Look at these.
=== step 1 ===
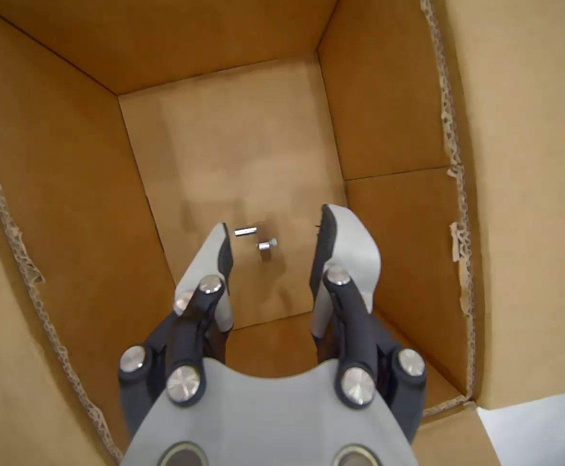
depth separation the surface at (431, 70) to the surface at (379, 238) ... 0.107 m
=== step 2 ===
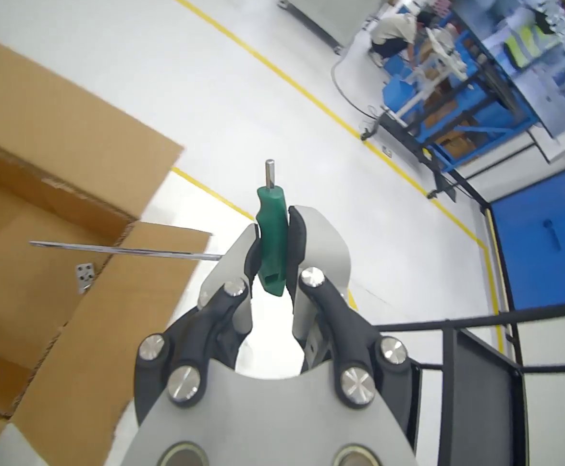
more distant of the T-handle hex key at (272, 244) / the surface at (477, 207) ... the surface at (477, 207)
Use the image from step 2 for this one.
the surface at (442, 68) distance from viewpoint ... 2.149 m
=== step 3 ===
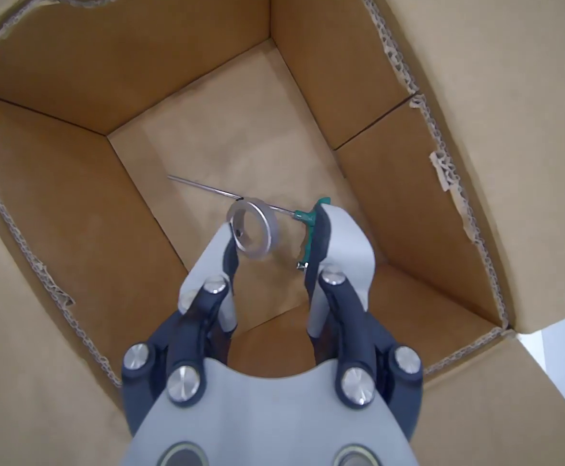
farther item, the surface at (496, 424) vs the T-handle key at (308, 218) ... the T-handle key at (308, 218)
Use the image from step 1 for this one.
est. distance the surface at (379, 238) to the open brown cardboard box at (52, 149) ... 0.258 m
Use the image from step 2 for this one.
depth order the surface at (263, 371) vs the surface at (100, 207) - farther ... the surface at (263, 371)
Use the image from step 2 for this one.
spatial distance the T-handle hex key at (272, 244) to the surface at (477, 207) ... 3.770 m
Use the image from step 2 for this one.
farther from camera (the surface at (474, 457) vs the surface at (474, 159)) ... the surface at (474, 159)
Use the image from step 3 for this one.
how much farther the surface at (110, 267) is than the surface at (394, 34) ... 0.069 m
